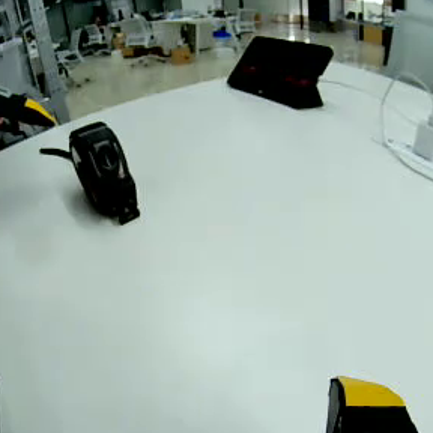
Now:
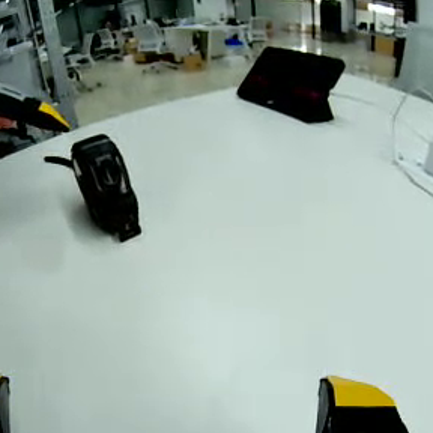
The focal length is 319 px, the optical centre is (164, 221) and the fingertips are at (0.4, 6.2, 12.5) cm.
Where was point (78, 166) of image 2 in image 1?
[77, 153]
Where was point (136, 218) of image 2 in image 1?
[135, 202]
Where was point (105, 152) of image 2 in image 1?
[104, 138]
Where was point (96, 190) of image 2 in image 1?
[96, 175]
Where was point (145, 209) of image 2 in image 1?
[142, 194]
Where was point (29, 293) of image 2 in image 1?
[28, 284]
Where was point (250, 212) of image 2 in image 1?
[245, 194]
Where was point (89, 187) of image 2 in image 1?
[88, 173]
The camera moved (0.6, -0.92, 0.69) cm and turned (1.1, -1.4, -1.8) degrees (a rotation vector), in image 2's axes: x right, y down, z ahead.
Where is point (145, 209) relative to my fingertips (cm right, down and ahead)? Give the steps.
In image 1: (142, 194)
Lens distortion: small
With the camera's turn undone = (142, 194) rotated by (-1.1, 1.4, 1.8) degrees = (151, 200)
Parallax in y = 200 − 209 = -9 px, too small to triangulate
Depth ≈ 33.7 cm
Right of the camera = (x − centre x) × depth / focal length = (145 − 164) × 33.7 / 319 = -2.0 cm
Down from the camera = (y − centre y) × depth / focal length = (209 − 221) × 33.7 / 319 = -1.3 cm
Offset = (right, down, depth) − fingertips = (-2.0, -1.3, 33.7) − (0.4, 6.2, 12.5) = (-2.4, -7.5, 21.2) cm
Would closing now pinch that exact spot? no
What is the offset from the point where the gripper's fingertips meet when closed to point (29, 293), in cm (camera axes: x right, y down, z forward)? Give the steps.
In image 1: (28, 284)
Lens distortion: too large to triangulate
Depth ≈ 25.8 cm
Right of the camera ≈ -11.9 cm
Down from the camera ≈ 6.4 cm
Offset = (right, down, depth) − fingertips = (-11.9, 6.4, 25.8) − (0.4, 6.2, 12.5) = (-12.3, 0.2, 13.3) cm
Would closing now pinch that exact spot? no
